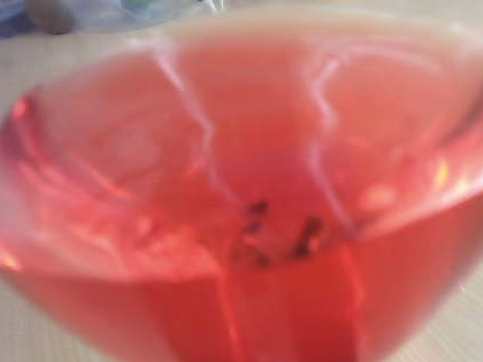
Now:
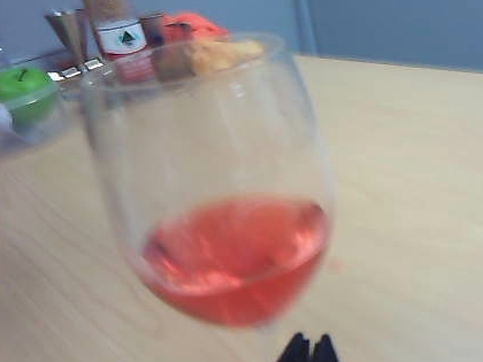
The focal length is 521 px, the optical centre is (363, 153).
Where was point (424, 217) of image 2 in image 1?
out of view
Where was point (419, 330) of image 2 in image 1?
out of view
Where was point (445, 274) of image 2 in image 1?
out of view
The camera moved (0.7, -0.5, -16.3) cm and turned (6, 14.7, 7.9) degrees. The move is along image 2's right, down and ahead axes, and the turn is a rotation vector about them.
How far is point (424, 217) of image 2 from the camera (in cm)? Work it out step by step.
Match in image 1: out of view, so can't triangulate
Estimated depth ≈ 43.6 cm
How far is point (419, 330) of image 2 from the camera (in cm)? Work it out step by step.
Match in image 1: out of view, so can't triangulate
Estimated depth ≈ 32.3 cm
